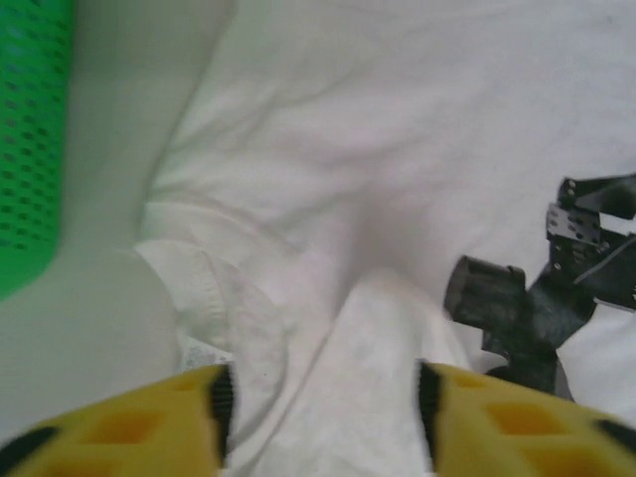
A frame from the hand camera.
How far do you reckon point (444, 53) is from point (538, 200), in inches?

I'd say 3.7 inches.

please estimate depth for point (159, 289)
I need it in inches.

That's 8.7 inches.

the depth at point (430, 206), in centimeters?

About 21.1 centimeters.

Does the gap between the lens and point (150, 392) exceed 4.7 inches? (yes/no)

no

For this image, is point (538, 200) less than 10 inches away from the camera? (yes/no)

yes

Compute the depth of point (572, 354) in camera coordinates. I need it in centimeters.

21.3 centimeters.

